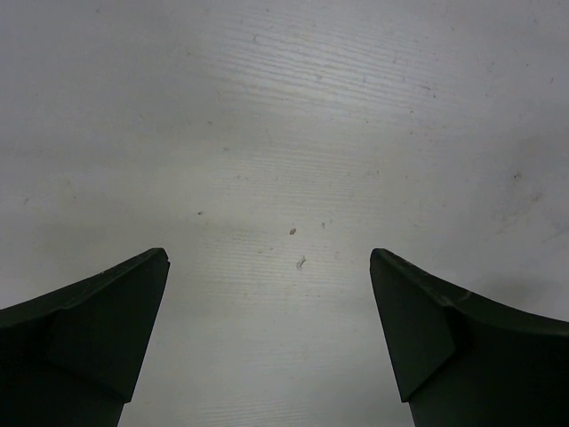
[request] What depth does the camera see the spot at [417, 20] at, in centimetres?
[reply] 24.2
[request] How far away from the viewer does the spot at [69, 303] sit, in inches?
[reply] 3.4
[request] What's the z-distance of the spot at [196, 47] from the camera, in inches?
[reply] 8.6
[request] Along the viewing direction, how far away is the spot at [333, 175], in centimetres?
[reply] 26.1
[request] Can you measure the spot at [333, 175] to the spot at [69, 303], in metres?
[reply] 0.203
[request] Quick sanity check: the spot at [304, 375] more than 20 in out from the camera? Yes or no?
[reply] No.
